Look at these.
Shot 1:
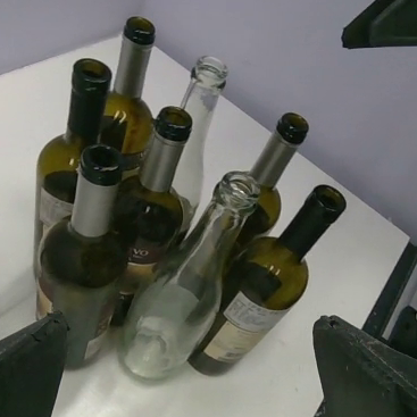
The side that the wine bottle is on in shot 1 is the left.
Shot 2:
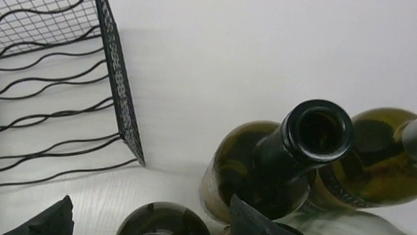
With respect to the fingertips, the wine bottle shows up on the right side of the frame.
